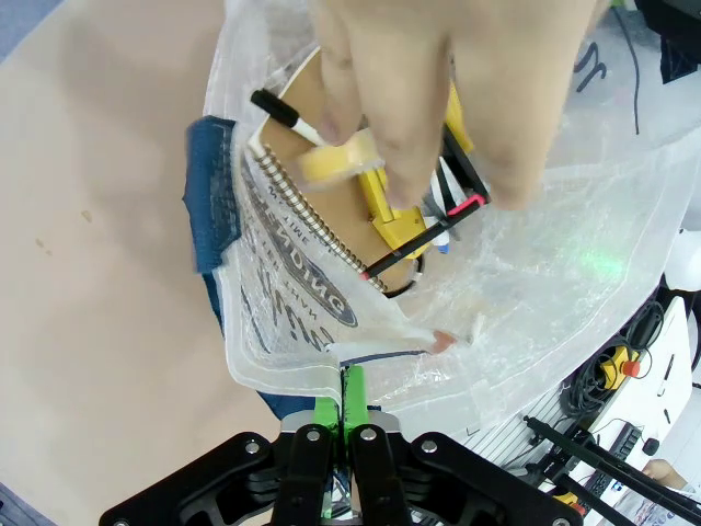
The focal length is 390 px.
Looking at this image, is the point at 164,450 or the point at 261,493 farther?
the point at 164,450

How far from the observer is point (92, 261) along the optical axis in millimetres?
312

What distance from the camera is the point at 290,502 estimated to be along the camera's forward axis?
0.07m

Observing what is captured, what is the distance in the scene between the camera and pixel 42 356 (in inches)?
12.10

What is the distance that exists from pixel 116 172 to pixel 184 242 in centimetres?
9.4

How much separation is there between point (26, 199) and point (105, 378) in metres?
0.20

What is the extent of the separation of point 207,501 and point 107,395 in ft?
1.15

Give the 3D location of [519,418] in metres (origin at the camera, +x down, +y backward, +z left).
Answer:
(0.286, -0.768, -0.346)

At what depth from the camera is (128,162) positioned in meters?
0.30

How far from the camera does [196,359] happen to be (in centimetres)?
36.7

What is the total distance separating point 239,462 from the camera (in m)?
0.09

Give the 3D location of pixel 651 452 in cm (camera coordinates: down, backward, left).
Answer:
(48.8, -85.3, -85.4)

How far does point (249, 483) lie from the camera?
0.09 metres

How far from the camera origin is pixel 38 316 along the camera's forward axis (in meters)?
0.30

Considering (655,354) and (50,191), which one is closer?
(50,191)

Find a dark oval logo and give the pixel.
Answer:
[301, 275]

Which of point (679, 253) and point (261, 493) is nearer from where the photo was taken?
point (261, 493)

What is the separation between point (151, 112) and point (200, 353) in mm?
236
